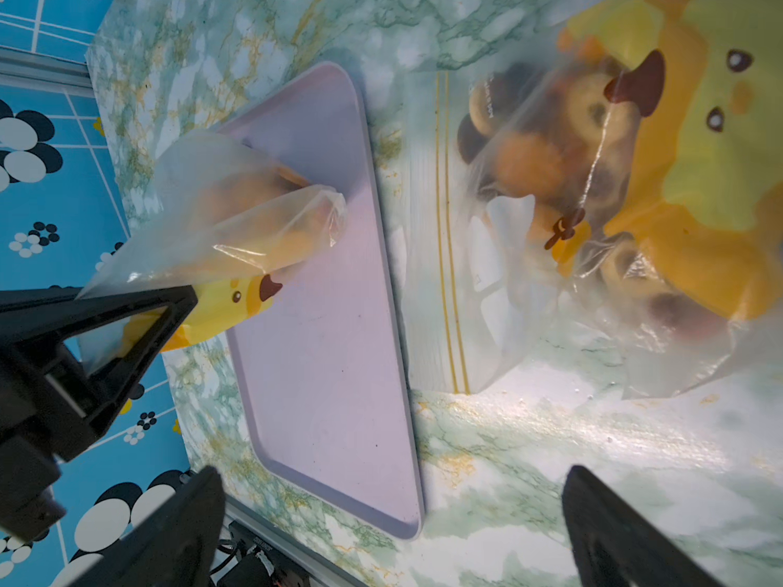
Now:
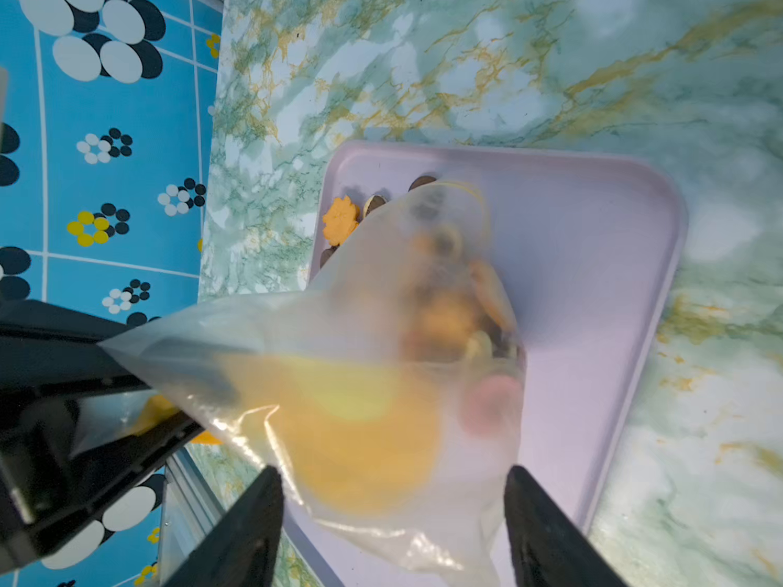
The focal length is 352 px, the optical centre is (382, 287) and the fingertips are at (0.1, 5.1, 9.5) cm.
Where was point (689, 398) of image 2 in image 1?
[406, 194]
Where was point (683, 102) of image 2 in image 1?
[339, 18]
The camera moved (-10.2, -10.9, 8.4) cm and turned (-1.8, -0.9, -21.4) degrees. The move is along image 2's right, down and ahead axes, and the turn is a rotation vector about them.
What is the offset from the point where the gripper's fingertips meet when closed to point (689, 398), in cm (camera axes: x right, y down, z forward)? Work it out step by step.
In image 1: (406, 194)
Lens distortion: small
Corrected for the turn = (406, 194) rotated by (1.8, 0.9, 21.4) degrees = (446, 199)
Shift in x = 446 - 689 = -243 px
Pixels from centre = 446 - 382 = 64 px
Depth = (focal length * move right - pixels from centre * move ahead) / shift = (352 * (-10.2) - 64 * 8.4) / (-243) = (-3590.4 - 537.6) / (-243) = -4128 / (-243) = 17.0 cm
Right of the camera ~ 14.8 cm
Down from the camera ~ 5.1 cm
Offset = (right, down, depth) - fingertips = (14.8, 5.1, 17.0) - (0.1, 5.1, 9.5) = (14.7, 0.0, 7.5) cm
Between the fingers? no
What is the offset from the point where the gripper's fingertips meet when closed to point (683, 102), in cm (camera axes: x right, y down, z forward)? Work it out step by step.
In image 1: (339, 18)
Lens distortion: small
Corrected for the turn = (339, 18) rotated by (1.8, 0.9, 21.4) degrees = (449, 4)
Shift in x = 449 - 683 = -234 px
Pixels from centre = 449 - 382 = 67 px
Depth = (focal length * move right - pixels from centre * move ahead) / shift = (352 * (-10.2) - 67 * 8.4) / (-234) = (-3590.4 - 562.8) / (-234) = -4153.2 / (-234) = 17.7 cm
Right of the camera ~ 15.1 cm
Down from the camera ~ -8.7 cm
Offset = (right, down, depth) - fingertips = (15.1, -8.7, 17.7) - (0.1, 5.1, 9.5) = (15.0, -13.8, 8.2) cm
Between the fingers? no
